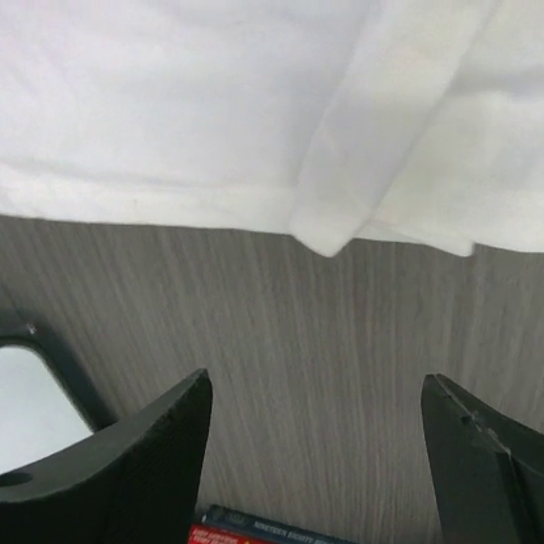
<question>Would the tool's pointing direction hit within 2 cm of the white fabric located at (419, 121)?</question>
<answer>No.</answer>
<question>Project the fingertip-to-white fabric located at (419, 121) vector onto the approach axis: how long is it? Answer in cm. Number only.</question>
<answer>6</answer>
